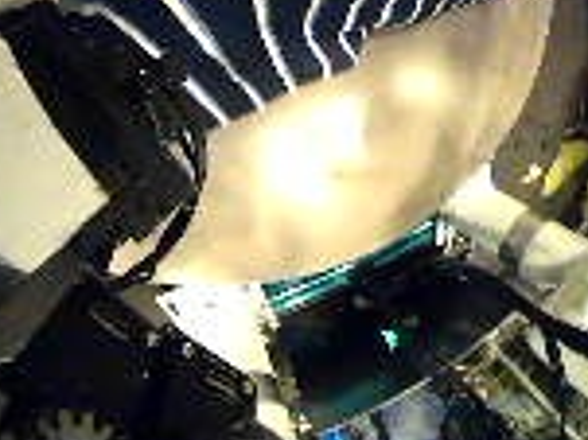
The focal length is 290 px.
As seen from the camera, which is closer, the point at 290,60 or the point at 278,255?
the point at 290,60

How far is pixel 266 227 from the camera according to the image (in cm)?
30.8

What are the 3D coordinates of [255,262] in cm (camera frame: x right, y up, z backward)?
(-4.2, -4.8, -32.9)

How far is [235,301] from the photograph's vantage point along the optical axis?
1.378 ft

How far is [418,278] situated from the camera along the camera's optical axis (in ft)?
1.840

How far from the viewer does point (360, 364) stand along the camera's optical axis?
0.467m

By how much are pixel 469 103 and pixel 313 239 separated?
0.832 feet

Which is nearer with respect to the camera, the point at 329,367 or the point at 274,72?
the point at 274,72

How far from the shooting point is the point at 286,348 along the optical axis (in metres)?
0.537

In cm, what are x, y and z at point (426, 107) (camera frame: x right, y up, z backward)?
(15.1, 11.6, -30.0)

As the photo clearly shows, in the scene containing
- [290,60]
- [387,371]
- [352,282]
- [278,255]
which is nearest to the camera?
[290,60]

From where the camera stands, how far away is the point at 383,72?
0.848ft

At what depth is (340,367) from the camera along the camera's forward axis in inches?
18.68

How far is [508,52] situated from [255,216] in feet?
1.285

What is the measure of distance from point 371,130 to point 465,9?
184 millimetres

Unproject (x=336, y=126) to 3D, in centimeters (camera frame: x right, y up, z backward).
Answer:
(4.2, 8.7, -27.2)

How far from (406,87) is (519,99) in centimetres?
24.2

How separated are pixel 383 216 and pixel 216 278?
0.207 m

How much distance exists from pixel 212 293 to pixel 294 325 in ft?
0.583

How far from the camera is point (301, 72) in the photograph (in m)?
0.228

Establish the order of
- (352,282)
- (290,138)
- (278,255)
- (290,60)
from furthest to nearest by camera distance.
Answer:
(352,282) > (278,255) > (290,138) > (290,60)

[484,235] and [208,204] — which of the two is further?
[484,235]

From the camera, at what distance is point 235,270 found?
0.326 metres
